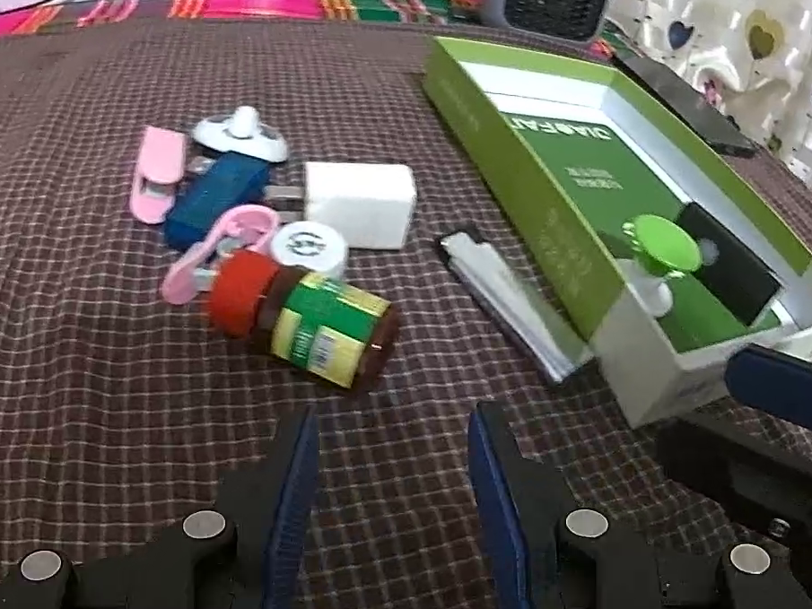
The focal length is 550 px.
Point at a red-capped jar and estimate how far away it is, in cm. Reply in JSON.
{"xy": [315, 326], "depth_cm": 15.2}
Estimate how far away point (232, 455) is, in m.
0.146
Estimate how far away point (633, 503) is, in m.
0.151
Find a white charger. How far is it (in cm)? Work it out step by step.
Pixel: (360, 205)
Edges: (303, 203), (414, 208)
Span in pixels = √((414 - 303)² + (208 - 203)²) = 111 px
Physical span ≈ 4.0 cm
Distance from the camera = focal length × physical span / span in pixels = 550 × 4.0 / 111 = 19.8 cm
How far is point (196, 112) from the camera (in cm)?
27.1
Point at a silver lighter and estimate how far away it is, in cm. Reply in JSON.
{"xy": [512, 295], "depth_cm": 20.0}
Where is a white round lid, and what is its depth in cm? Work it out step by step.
Pixel: (310, 247)
Edges: (272, 236), (347, 256)
Span in pixels = √((347 - 272)² + (256 - 236)²) = 78 px
Physical span ≈ 2.7 cm
Distance from the camera = focal length × physical span / span in pixels = 550 × 2.7 / 78 = 19.0 cm
